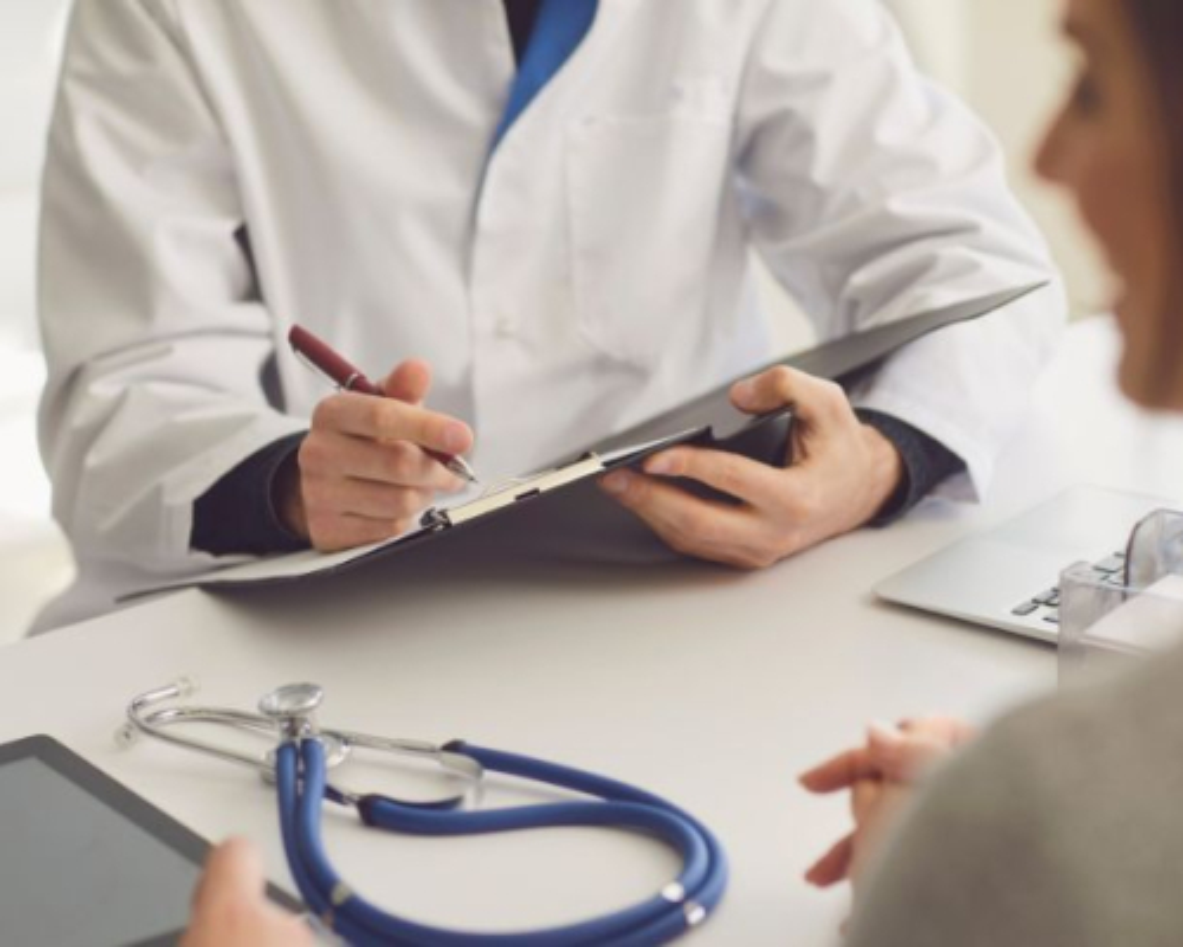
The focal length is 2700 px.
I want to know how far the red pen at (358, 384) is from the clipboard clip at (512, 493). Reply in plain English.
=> distance from the red pen at (358, 384) to the clipboard clip at (512, 493) is roughly 0.17 metres
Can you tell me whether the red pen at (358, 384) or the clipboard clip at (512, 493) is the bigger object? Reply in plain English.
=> Of the red pen at (358, 384) and the clipboard clip at (512, 493), the bigger one in real life is the red pen.
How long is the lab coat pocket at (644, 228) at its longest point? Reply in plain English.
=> Judging from the image, the lab coat pocket at (644, 228) is about 0.15 metres long.
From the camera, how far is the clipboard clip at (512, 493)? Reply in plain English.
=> The clipboard clip at (512, 493) lies at roughly 1.25 metres from the camera.
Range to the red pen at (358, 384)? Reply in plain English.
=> Seen from the camera, the red pen at (358, 384) lies at a depth of 1.38 metres.
